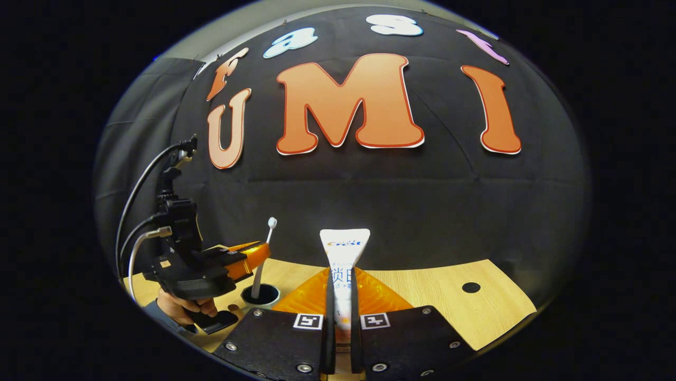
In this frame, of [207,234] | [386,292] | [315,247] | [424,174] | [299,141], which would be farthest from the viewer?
[207,234]

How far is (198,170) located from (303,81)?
0.627 m

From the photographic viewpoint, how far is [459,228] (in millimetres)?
342

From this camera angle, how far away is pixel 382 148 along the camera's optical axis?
346 millimetres

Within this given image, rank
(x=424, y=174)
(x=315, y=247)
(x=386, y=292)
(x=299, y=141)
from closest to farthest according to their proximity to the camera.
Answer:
1. (x=386, y=292)
2. (x=424, y=174)
3. (x=299, y=141)
4. (x=315, y=247)

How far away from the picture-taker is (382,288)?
0.102 metres

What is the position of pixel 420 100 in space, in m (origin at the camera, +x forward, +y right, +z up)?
(0.292, 0.177, 0.239)

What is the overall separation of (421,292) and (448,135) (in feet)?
1.351

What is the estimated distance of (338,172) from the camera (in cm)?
38.8

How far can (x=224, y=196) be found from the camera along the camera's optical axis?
529 mm

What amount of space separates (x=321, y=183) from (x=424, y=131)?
0.902ft

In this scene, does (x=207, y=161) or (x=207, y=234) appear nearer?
(x=207, y=161)

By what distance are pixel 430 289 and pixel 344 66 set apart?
0.665 metres

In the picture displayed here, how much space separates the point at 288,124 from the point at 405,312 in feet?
1.508

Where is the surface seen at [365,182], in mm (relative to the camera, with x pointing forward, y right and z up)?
(377, 56, 32)

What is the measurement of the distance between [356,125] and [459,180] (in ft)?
0.901

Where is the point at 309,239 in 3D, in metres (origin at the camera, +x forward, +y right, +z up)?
(0.462, -0.088, -0.141)

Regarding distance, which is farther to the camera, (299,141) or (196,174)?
(196,174)

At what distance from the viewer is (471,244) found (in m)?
0.341

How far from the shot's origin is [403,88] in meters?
0.292

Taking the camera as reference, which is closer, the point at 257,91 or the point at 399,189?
the point at 399,189

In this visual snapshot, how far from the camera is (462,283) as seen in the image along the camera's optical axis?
0.959 feet

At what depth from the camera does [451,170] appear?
314 mm
